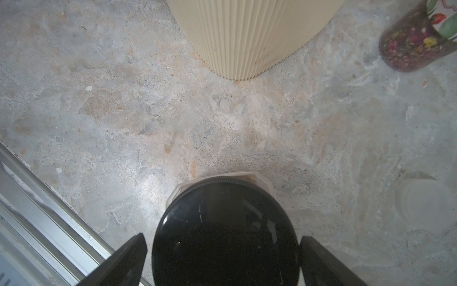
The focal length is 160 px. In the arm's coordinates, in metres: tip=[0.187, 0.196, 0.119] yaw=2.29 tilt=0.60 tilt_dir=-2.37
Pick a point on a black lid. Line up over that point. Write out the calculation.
Black lid: at (226, 238)
Spot straight below the gripper: (222, 243)
Offset right in the picture ≈ 0.002 m
Offset up in the picture ≈ 0.004 m
Picture right, in the arm's axes = (cos(yaw), sin(yaw)) = (cos(2.29), sin(2.29)) = (-0.659, 0.752)
Picture up, in the arm's axes = (-sin(yaw), cos(yaw)) = (-0.752, -0.659)
Move = offset right × picture right + offset up × picture up = 0.002 × (-0.659, 0.752) + 0.004 × (-0.752, -0.659) = (-0.004, -0.001) m
Target = tip + move = (0.187, 0.196) + (-0.004, -0.001) = (0.183, 0.195) m
Length of the move = √((-0.004)² + (-0.001)²) = 0.004 m
Already lined up (within 0.02 m)? 0.004 < 0.02, so yes
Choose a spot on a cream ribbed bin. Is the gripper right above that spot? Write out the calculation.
Cream ribbed bin: at (243, 35)
Spot straight below the gripper: (222, 243)
Offset right in the picture ≈ 0.016 m
Offset up in the picture ≈ 0.150 m
Picture right, in the arm's axes = (cos(yaw), sin(yaw)) = (cos(2.29), sin(2.29)) = (-0.659, 0.752)
Picture up, in the arm's axes = (-sin(yaw), cos(yaw)) = (-0.752, -0.659)
Move = offset right × picture right + offset up × picture up = 0.016 × (-0.659, 0.752) + 0.150 × (-0.752, -0.659) = (-0.123, -0.087) m
Target = tip + move = (0.187, 0.196) + (-0.123, -0.087) = (0.064, 0.109) m
Length of the move = √((-0.123)² + (-0.087)²) = 0.151 m
Lined up (within 0.02 m)? 0.151 ≥ 0.02, so no
